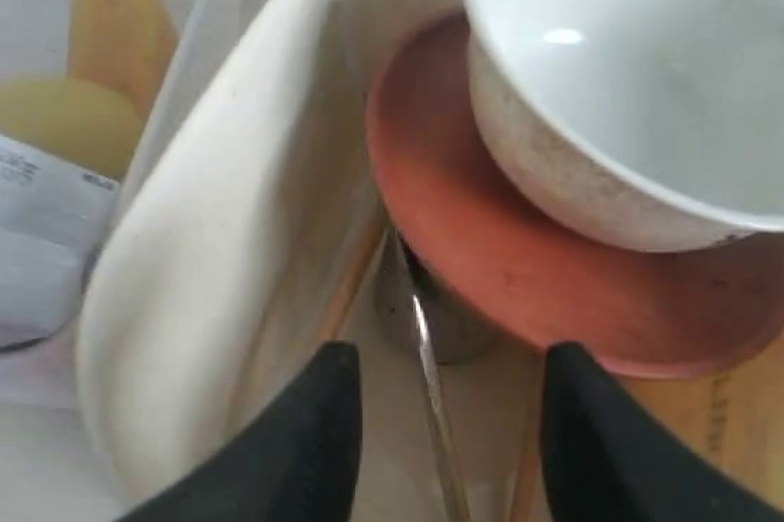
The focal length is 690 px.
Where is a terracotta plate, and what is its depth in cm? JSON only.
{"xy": [564, 270], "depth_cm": 18.3}
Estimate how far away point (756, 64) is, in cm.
20.8
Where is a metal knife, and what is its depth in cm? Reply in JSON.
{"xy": [430, 412], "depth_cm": 27.2}
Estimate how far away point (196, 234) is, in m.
0.161
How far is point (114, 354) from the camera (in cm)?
13.1
